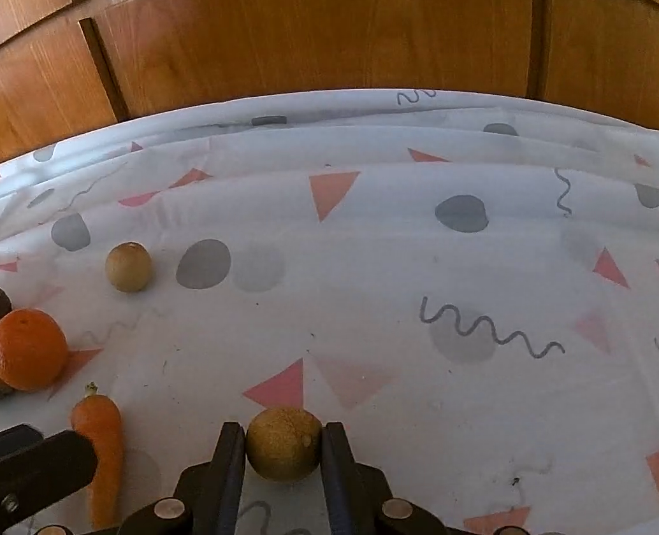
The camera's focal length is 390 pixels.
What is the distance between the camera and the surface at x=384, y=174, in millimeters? 198 mm
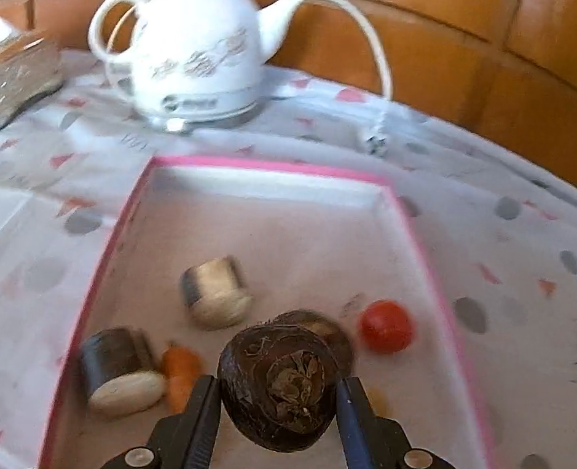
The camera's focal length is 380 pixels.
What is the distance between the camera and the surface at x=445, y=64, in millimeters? 435 mm
